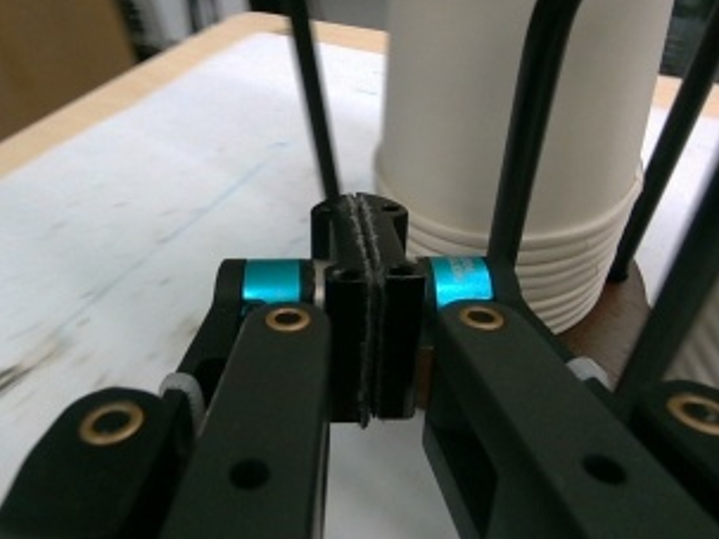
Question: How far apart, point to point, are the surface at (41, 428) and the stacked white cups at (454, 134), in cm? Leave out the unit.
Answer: 16.0

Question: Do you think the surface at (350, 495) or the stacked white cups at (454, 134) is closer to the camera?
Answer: stacked white cups at (454, 134)

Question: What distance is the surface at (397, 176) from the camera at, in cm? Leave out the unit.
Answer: 13.8

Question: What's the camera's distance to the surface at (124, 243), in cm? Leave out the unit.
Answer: 22.8

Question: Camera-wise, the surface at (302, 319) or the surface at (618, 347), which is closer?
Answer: surface at (302, 319)

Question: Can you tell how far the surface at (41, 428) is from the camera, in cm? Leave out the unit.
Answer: 16.4

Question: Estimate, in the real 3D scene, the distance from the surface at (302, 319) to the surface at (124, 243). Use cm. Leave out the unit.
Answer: 18.3

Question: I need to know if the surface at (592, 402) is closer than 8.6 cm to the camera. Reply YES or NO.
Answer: YES

